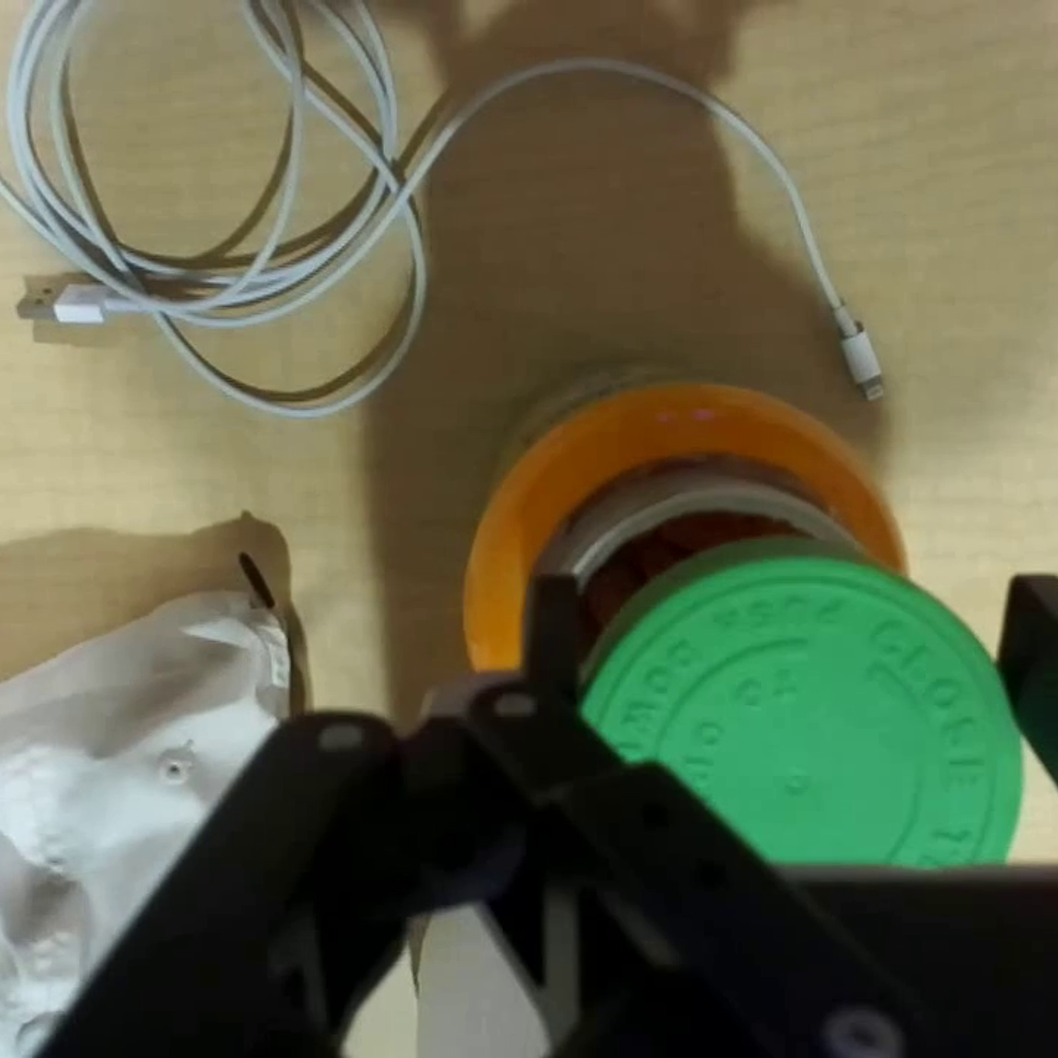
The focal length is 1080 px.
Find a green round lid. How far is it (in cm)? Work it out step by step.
Position in the image: (795, 678)
Opposite edges: (649, 586), (1011, 840)
Span in pixels = sqrt((1011 - 649)**2 + (840 - 586)**2) = 442 px
Real span ~ 6.9 cm
Distance from the camera = focal length * real span / span in pixels = 1080 * 6.9 / 442 = 16.9 cm
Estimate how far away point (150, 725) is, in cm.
29.5
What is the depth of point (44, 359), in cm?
33.5
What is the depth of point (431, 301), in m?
0.34
